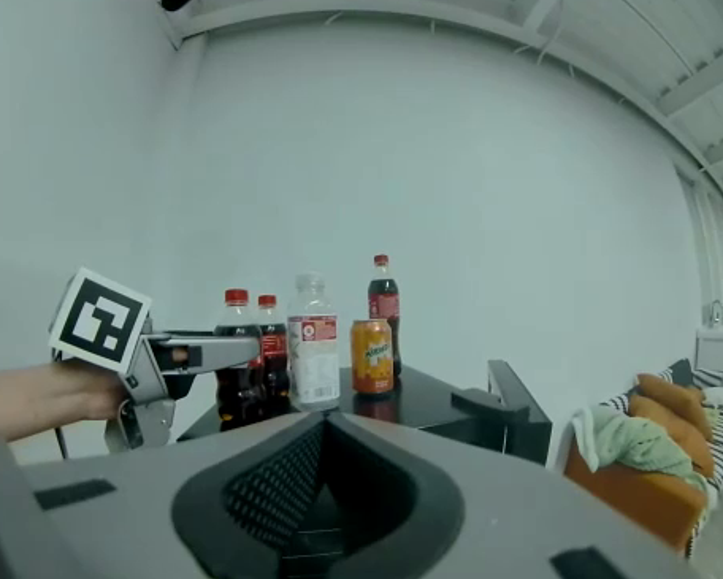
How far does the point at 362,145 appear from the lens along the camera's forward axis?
0.857m

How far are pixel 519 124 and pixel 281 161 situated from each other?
3.762 feet

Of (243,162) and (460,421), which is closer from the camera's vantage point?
(460,421)

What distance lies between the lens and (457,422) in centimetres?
24.4

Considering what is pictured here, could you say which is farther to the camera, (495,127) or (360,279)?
(495,127)

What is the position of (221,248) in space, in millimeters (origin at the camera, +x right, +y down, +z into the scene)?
(-489, -150, 752)

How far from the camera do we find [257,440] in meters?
0.074

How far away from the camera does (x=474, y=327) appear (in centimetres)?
82.7

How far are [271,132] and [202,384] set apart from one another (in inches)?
39.22

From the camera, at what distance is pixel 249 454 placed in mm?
63

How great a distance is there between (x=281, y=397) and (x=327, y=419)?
0.859ft

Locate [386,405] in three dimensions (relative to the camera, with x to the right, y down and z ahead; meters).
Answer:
(0.035, 0.153, 0.298)

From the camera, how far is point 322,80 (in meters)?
0.878

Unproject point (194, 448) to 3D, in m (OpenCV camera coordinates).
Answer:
(-0.057, 0.055, 0.061)

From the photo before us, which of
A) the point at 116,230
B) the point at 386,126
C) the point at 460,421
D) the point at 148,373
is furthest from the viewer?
the point at 386,126

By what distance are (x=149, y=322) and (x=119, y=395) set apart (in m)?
0.077

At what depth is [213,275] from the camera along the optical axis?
2.421 feet

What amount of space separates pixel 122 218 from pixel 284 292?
69.3 centimetres

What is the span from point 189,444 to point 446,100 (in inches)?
53.08

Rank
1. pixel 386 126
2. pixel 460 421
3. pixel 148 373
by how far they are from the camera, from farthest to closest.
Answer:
pixel 386 126 → pixel 460 421 → pixel 148 373

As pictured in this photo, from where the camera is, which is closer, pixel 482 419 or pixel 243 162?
pixel 482 419

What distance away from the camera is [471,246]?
0.858m

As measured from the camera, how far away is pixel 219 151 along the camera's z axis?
78.7cm
